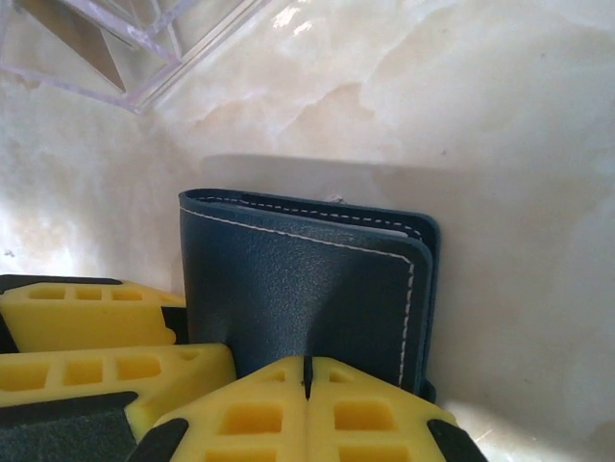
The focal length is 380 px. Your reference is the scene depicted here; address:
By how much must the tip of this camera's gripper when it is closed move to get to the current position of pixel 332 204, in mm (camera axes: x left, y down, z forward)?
(-6, -43, 4)

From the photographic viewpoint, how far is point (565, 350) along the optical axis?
77 millimetres

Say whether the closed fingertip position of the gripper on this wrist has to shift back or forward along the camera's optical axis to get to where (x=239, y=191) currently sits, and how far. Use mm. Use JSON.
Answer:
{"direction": "forward", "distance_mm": 21}

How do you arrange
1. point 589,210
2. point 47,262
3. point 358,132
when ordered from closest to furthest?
point 589,210
point 358,132
point 47,262

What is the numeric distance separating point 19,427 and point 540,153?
0.11 m

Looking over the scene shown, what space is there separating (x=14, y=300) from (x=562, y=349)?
0.14 meters

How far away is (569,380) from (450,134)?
57 mm

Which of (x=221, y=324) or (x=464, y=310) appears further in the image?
(x=221, y=324)

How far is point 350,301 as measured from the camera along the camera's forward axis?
0.09 meters

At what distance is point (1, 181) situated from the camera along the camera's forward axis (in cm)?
21.6

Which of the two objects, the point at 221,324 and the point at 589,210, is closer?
the point at 589,210

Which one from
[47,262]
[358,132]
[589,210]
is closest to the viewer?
[589,210]

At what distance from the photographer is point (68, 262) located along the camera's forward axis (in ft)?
0.63

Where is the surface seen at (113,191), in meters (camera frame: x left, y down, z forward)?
(0.080, -0.018, 0.155)

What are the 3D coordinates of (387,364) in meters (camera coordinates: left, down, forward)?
(-0.018, 0.029, 0.086)

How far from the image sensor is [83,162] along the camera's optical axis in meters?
0.16

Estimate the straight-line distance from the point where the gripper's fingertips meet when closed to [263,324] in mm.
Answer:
18

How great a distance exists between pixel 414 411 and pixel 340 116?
0.220ft

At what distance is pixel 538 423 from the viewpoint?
0.273 ft

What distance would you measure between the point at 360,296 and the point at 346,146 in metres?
0.04

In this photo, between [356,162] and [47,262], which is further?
[47,262]

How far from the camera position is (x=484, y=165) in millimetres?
78

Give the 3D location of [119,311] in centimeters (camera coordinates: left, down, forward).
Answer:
(6.1, 2.5, 12.2)

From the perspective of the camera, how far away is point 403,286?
81mm

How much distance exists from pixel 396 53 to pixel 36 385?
11.0 cm

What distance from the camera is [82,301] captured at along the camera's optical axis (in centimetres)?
11.9

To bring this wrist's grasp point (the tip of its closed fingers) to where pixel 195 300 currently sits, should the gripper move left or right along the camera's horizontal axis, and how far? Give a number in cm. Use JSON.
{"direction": "left", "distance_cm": 3.5}
